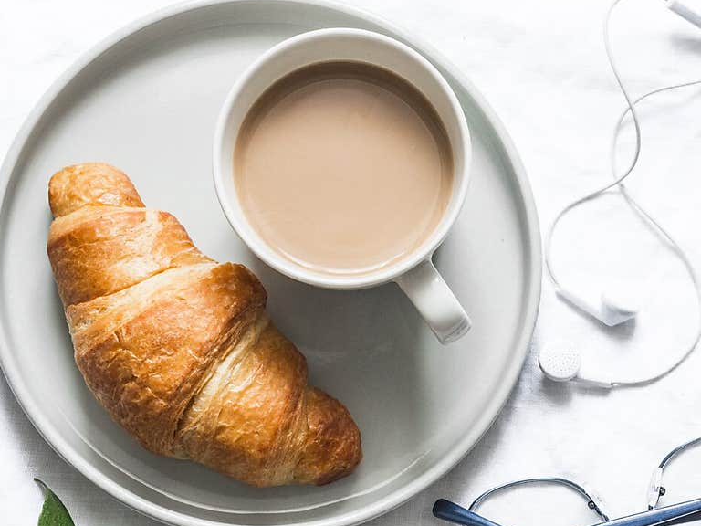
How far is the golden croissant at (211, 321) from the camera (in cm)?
78.2
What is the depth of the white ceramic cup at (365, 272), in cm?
77.2
